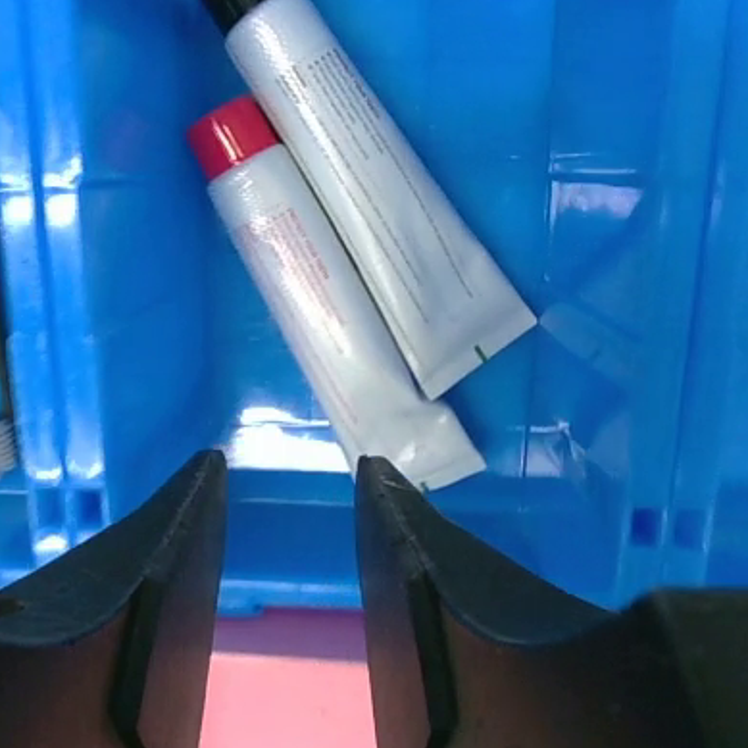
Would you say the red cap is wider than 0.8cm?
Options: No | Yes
Yes
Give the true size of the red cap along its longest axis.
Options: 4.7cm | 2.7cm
2.7cm
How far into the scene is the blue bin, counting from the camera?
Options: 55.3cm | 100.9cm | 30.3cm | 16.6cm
16.6cm
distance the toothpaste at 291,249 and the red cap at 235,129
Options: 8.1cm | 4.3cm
4.3cm
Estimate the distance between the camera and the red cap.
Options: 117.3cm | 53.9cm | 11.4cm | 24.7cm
24.7cm
